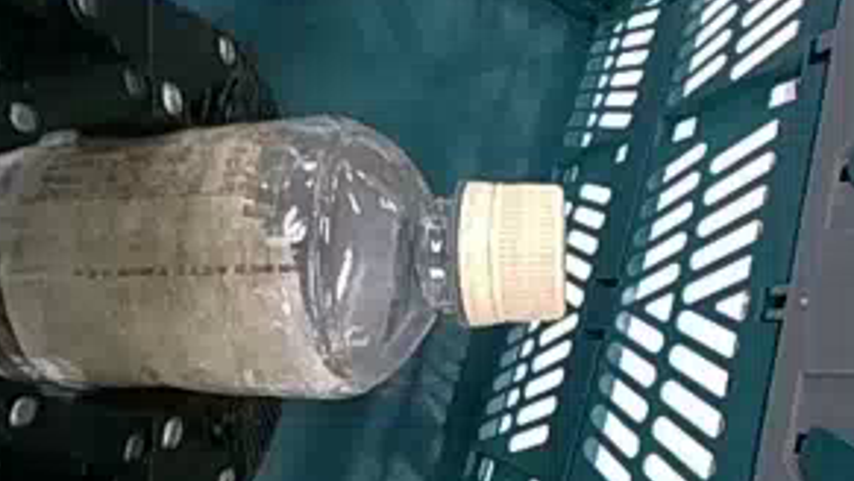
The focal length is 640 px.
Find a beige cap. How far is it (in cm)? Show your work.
Position in the image: (515, 253)
Edges: (456, 253), (564, 253)
Size in the image = 564 − 456 = 108 px
Actual size ≈ 2.4 cm
Distance = focal length × actual size ÷ size in the image = 640 × 2.4 ÷ 108 = 14.2 cm
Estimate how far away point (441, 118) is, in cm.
37.5
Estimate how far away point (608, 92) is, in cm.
36.8
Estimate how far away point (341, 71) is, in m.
0.35
